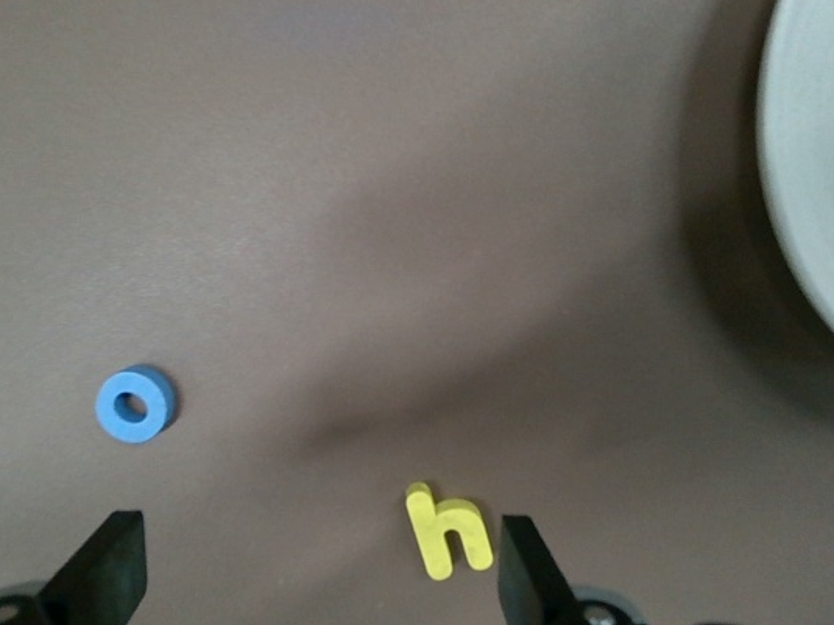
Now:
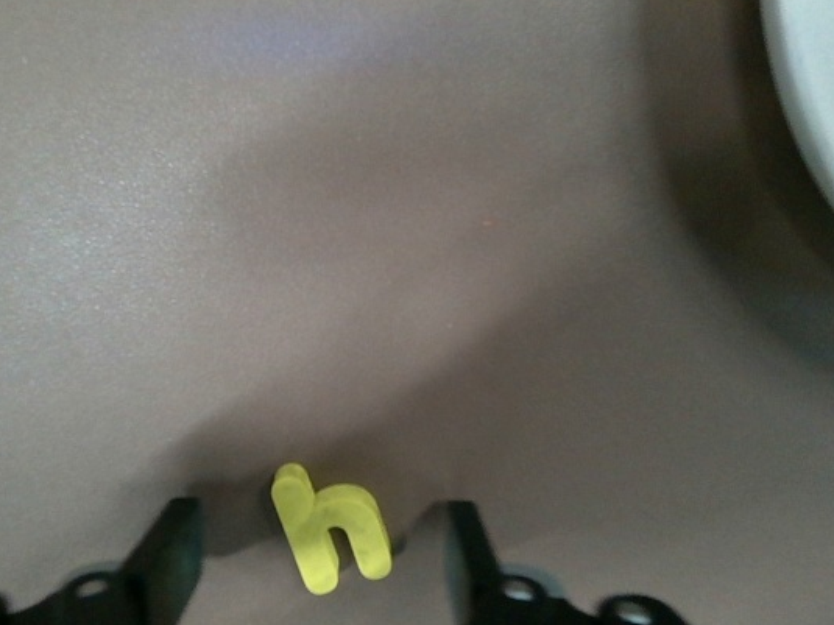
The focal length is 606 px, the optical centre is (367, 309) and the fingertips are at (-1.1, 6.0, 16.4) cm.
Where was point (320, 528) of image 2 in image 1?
[440, 530]
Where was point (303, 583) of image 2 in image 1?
[426, 571]
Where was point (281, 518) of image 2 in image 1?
[412, 521]
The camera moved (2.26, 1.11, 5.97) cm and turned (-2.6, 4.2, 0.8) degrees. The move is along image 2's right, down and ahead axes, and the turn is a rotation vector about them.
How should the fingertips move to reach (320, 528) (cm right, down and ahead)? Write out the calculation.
In image 1: (440, 530)
Lens distortion: small
Without the rotation = (440, 530) rotated by (2.6, -4.2, -0.8) degrees = (397, 497)
Shift in x = 397 - 320 = 77 px
Pixels from centre = 397 - 367 = 30 px
Depth = (focal length * move right - pixels from centre * move ahead) / shift = (606 * 2.26 - 30 * 5.97) / 77 = (1369.56 - 179.1) / 77 = 1190.46 / 77 = 15.5 cm
Right of the camera = (x - centre x) * depth / focal length = (320 - 367) * 15.5 / 606 = -1.2 cm
Down from the camera = (y - centre y) * depth / focal length = (528 - 309) * 15.5 / 606 = 5.6 cm
Offset = (right, down, depth) - fingertips = (-1.2, 5.6, 15.5) - (-1.1, 6.0, 16.4) = (-0.1, -0.4, -0.9) cm
Is that point where the fingertips would close? yes
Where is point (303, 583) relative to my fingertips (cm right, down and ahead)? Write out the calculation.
In image 1: (426, 571)
Lens distortion: small
Without the rotation = (426, 571) rotated by (2.6, -4.2, -0.8) degrees = (384, 537)
Shift in x = 384 - 303 = 81 px
Pixels from centre = 384 - 367 = 17 px
Depth = (focal length * move right - pixels from centre * move ahead) / shift = (606 * 2.26 - 17 * 5.97) / 81 = (1369.56 - 101.49) / 81 = 1268.07 / 81 = 15.7 cm
Right of the camera = (x - centre x) * depth / focal length = (303 - 367) * 15.7 / 606 = -1.7 cm
Down from the camera = (y - centre y) * depth / focal length = (583 - 309) * 15.7 / 606 = 7.1 cm
Offset = (right, down, depth) - fingertips = (-1.7, 7.1, 15.7) - (-1.1, 6.0, 16.4) = (-0.6, 1.1, -0.7) cm
Is that point where the fingertips would close? maybe
